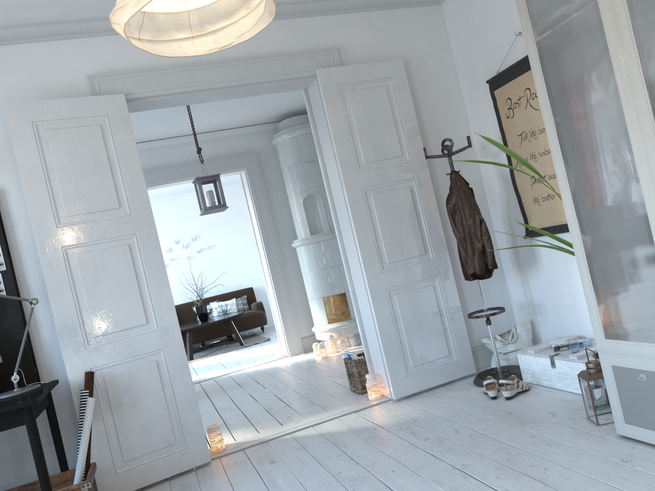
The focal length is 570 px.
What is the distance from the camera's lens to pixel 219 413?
4.78 m

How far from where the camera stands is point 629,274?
4720 mm

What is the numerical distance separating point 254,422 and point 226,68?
2.53 meters

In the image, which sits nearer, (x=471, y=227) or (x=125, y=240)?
(x=125, y=240)

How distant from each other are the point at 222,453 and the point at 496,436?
5.71ft

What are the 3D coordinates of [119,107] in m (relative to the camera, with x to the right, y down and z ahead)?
(-1.27, -0.91, 3.47)

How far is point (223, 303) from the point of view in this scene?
10047 mm

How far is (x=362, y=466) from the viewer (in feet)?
9.56

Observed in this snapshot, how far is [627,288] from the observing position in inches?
184

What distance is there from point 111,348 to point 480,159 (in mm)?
2896

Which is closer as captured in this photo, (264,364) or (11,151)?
(11,151)

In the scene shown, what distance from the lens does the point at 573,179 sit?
4.96m

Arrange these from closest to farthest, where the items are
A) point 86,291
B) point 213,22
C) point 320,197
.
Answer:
point 213,22, point 86,291, point 320,197

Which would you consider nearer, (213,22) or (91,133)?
(213,22)

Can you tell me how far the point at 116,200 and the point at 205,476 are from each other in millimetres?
1715

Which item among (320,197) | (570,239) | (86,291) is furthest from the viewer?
(320,197)

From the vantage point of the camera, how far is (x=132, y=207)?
3442mm

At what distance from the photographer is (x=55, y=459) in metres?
3.30

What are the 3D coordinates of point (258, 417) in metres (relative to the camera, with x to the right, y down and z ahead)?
(-0.53, 1.24, 4.37)

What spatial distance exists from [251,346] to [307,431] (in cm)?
500

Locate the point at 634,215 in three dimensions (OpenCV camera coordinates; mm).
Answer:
(2417, -321, 4459)

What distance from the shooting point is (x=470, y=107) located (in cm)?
425

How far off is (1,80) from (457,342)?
133 inches
